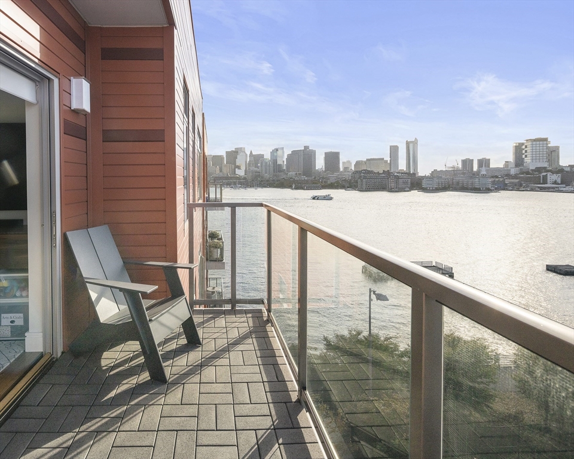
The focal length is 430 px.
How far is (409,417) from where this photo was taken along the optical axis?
1029 millimetres

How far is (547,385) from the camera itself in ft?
1.99

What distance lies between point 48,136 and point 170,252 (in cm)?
136

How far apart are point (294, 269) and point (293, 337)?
0.42 meters

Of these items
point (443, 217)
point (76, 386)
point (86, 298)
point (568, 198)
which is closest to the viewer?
point (76, 386)

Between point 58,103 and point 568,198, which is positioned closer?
point 58,103

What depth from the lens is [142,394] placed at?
2.44m

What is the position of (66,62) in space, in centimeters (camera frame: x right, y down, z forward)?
(-155, -117, 304)

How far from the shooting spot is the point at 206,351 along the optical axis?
3.09m

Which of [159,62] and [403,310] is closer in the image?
[403,310]

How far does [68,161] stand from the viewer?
10.1 ft

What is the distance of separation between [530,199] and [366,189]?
14.4 metres

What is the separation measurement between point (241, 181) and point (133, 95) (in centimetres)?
837

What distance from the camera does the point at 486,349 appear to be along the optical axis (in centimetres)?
74

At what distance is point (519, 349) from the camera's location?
0.66 meters

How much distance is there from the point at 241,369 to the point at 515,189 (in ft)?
44.0

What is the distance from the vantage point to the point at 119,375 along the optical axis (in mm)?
2680

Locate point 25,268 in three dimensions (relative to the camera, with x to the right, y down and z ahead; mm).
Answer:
(-1738, 256, 2881)

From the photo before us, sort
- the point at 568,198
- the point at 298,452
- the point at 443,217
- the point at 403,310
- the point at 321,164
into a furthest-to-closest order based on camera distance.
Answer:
1. the point at 443,217
2. the point at 568,198
3. the point at 321,164
4. the point at 298,452
5. the point at 403,310

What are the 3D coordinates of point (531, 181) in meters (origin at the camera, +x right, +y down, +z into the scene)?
(7.51, -1.48, 13.34)

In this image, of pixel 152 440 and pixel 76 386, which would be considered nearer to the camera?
pixel 152 440

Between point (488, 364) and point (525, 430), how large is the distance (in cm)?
12

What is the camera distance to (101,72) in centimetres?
357
